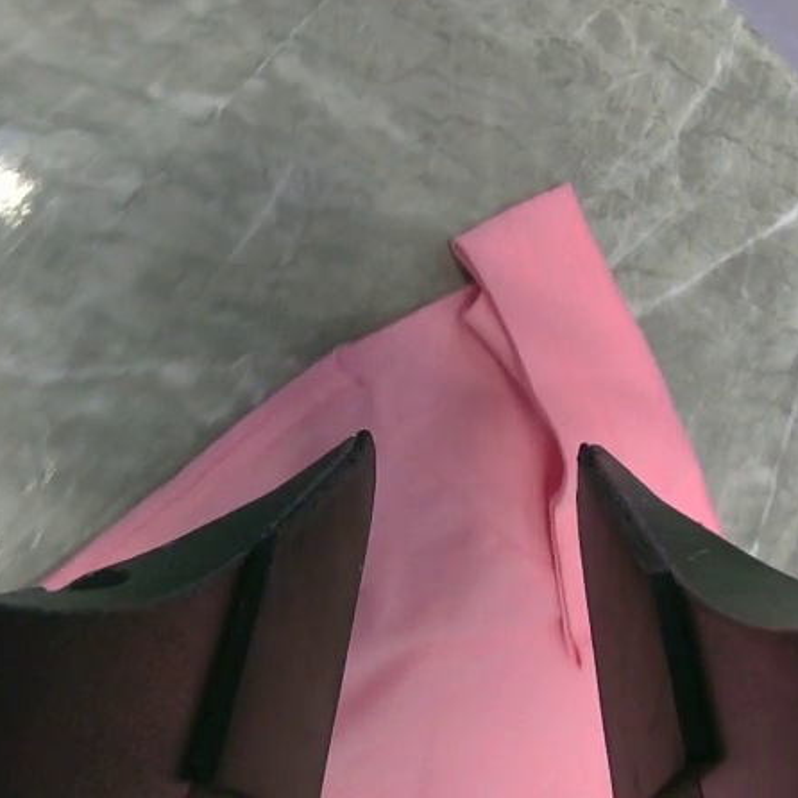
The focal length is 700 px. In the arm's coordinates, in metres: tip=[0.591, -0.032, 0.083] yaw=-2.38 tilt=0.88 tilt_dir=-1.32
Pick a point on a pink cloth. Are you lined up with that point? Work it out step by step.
Pink cloth: pixel (471, 700)
Going straight down, the gripper lands at: (373, 406)
Error right in the picture ≈ 0.035 m
Error up in the picture ≈ -0.107 m
Picture right, in the arm's axes = (cos(yaw), sin(yaw)) = (cos(-2.38), sin(-2.38)) = (-0.724, -0.690)
Picture up, in the arm's axes = (-sin(yaw), cos(yaw)) = (0.690, -0.724)
Move = error right × picture right + error up × picture up = 0.035 × (-0.724, -0.690) + (-0.107) × (0.690, -0.724) = (-0.099, 0.053) m
New position = tip + move = (0.591, -0.032) + (-0.099, 0.053) = (0.492, 0.021) m
Length of the move = √((-0.099)² + 0.053²) = 0.112 m
Lined up (within 0.02 m)? 0.112 ≥ 0.02, so no
